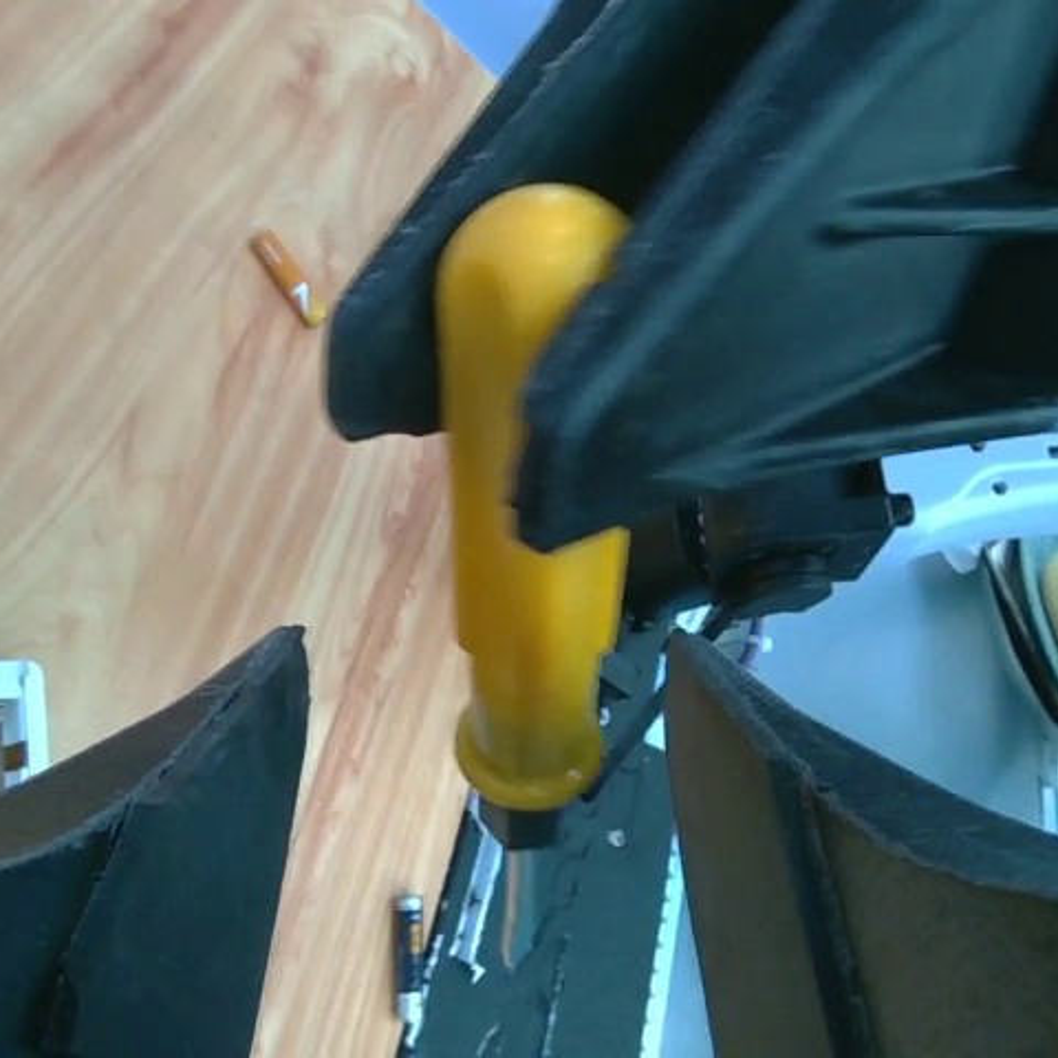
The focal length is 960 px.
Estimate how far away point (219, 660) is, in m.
0.34
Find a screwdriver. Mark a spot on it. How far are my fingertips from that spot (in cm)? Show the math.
Where the fingertips would meet: at (484, 650), depth ≈ 14.9 cm
Screwdriver: at (525, 258), depth ≈ 7.5 cm
Ahead = object depth - fingertip depth = 7.5 - 14.9 = -7.4 cm
Right of the fingertips ≈ 0.4 cm
Down from the fingertips ≈ -4.0 cm
Straight-line distance = √(ahead² + right² + down²) = √((-7.4)² + 0.4² + (-4.0)²) = 8.4 cm
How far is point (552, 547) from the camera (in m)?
0.07
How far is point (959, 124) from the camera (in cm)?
8.9
